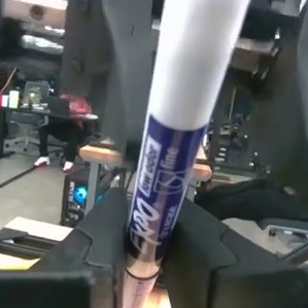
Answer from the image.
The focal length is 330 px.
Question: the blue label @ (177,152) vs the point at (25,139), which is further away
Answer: The point at (25,139)

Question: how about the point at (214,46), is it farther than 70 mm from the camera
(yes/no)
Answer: No

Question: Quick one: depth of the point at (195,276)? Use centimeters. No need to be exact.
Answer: 7 cm

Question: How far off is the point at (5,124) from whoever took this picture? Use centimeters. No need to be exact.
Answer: 427 cm

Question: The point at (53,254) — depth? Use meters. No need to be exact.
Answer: 0.06 m

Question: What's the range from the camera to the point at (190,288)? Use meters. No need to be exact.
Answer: 0.07 m

